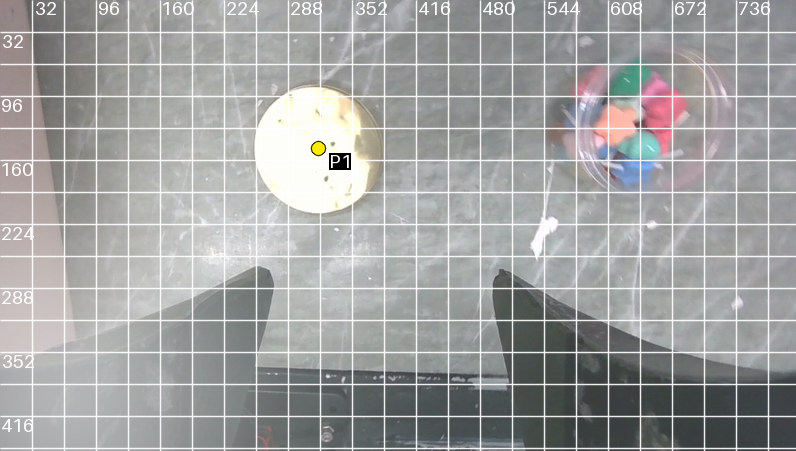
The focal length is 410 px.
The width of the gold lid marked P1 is 84 millimeters.
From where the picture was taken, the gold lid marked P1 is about 263 millimeters away.
